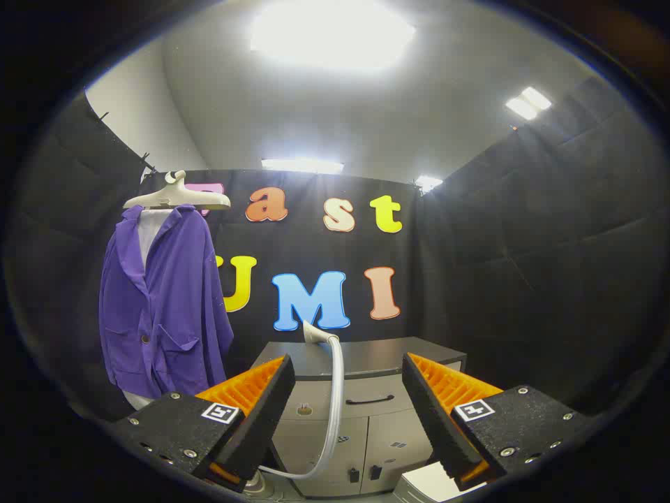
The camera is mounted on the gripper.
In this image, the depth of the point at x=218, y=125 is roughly 208 centimeters.
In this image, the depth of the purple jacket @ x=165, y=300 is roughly 39 centimeters.
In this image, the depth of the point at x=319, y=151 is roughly 276 centimeters.
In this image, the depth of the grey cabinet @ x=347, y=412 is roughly 36 centimeters.
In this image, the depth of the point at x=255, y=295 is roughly 94 centimeters.
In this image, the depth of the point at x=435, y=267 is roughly 105 centimeters.
